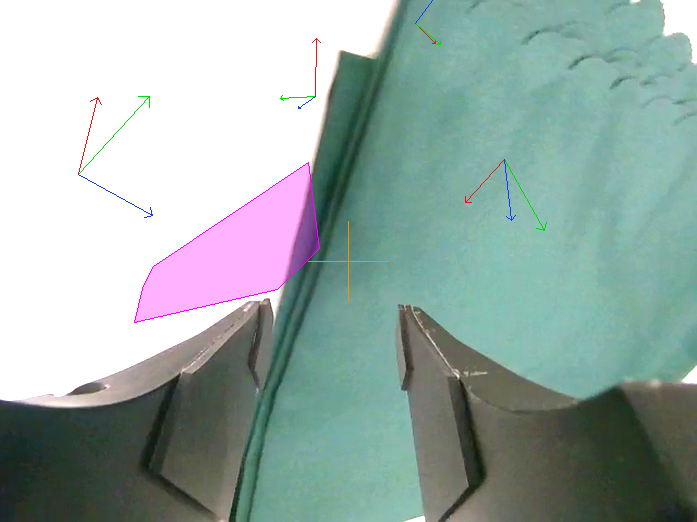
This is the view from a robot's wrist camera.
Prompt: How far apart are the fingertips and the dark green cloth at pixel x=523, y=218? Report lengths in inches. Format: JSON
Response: {"answer_in": 5.3}

